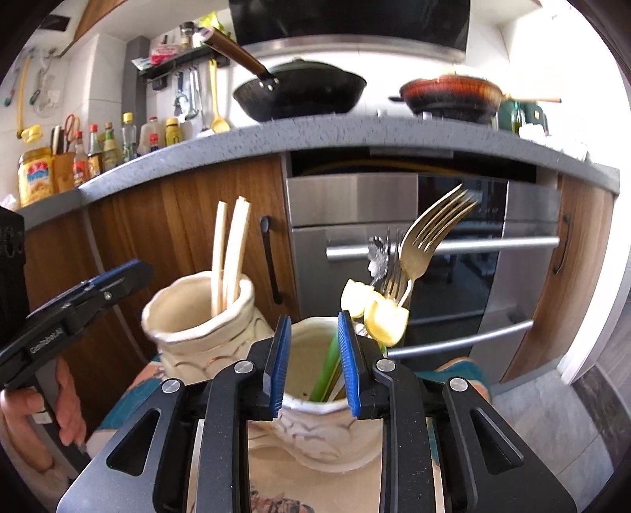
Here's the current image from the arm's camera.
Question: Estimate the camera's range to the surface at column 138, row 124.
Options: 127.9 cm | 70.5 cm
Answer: 70.5 cm

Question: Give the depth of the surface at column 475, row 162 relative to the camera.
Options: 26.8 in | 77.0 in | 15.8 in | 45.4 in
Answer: 15.8 in

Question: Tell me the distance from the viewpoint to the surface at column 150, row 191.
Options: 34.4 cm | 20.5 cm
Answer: 34.4 cm

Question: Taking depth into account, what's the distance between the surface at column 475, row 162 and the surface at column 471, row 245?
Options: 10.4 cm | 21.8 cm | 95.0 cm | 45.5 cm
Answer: 21.8 cm

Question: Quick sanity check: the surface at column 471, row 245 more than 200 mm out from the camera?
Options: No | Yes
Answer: Yes

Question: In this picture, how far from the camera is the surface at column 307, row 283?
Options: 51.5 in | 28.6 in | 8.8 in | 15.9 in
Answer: 15.9 in

